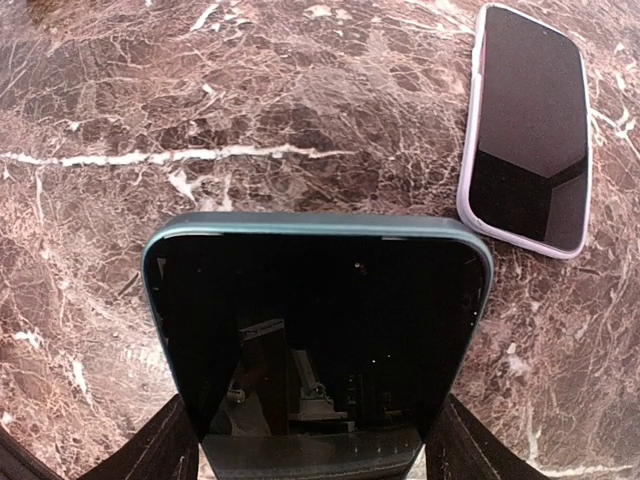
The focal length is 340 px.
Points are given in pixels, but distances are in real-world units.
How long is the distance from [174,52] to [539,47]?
0.731 feet

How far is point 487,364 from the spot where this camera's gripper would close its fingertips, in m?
0.098

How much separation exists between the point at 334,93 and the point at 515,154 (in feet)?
0.318

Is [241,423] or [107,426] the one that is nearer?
[241,423]

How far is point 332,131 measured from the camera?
16.3 cm

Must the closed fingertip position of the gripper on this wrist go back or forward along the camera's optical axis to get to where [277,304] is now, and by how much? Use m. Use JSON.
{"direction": "back", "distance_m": 0.021}

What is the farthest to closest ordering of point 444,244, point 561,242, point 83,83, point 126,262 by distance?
point 83,83
point 126,262
point 561,242
point 444,244

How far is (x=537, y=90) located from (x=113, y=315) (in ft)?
0.849

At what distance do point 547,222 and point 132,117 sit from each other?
22.9 centimetres

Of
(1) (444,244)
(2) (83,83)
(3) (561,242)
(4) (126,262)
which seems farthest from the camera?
(2) (83,83)

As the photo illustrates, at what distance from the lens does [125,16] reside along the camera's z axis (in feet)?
0.611

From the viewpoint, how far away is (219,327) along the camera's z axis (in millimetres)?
74

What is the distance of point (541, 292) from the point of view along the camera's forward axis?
146 mm

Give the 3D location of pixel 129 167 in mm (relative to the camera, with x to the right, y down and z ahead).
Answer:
(-99, -40, 167)

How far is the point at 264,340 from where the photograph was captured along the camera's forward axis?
7.6 centimetres

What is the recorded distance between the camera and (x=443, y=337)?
75 mm

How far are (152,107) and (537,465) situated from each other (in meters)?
0.296

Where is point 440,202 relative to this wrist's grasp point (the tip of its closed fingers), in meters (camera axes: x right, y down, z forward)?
(0.061, -0.070, 0.061)

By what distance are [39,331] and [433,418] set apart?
21.1 cm

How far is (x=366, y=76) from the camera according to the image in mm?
167

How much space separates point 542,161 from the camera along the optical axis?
5.63 inches

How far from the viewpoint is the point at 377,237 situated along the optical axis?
0.067 m

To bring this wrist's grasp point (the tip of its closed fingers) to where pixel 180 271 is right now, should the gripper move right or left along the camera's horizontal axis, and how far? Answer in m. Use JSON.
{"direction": "left", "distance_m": 0.028}

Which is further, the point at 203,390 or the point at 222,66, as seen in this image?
the point at 222,66

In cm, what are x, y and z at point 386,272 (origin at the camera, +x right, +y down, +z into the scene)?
(1.6, 0.7, 7.0)

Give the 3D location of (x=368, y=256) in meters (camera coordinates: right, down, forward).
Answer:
(0.012, 0.003, 0.069)
